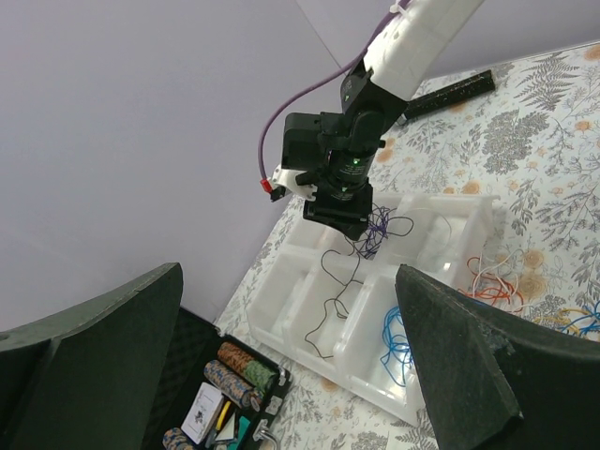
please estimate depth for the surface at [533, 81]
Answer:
68.9 centimetres.
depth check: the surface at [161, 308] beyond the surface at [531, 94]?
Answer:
No.
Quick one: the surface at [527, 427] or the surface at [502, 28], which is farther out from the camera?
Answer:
The surface at [502, 28].
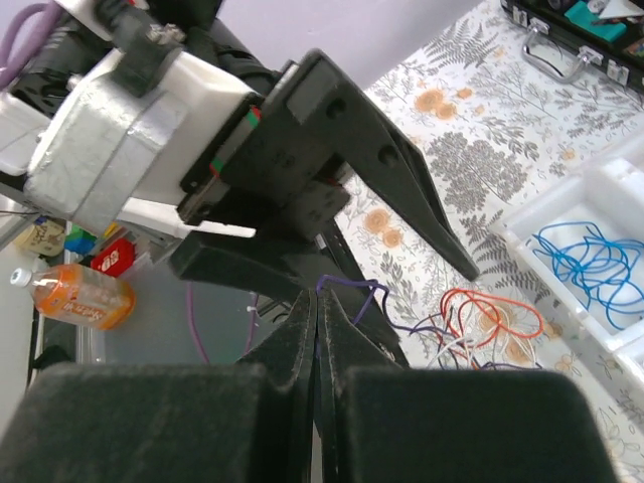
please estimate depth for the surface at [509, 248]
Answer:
40.2 centimetres.
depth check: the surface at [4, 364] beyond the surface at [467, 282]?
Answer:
Yes.
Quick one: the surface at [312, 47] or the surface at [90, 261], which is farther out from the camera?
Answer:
The surface at [90, 261].
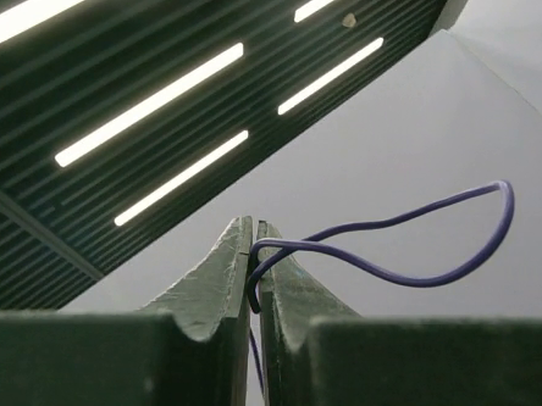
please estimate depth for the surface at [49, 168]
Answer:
300.2 centimetres.
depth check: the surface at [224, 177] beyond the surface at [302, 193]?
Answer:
Yes.
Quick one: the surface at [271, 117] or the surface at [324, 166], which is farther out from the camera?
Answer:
The surface at [271, 117].
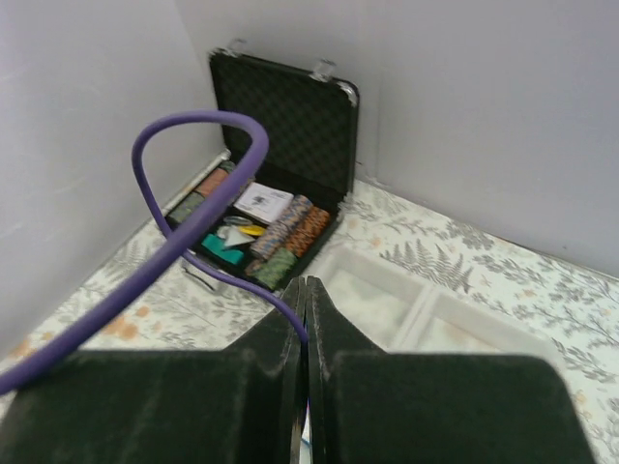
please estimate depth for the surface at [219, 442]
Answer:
3.0 centimetres.
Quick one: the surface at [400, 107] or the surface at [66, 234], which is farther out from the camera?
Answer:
The surface at [66, 234].
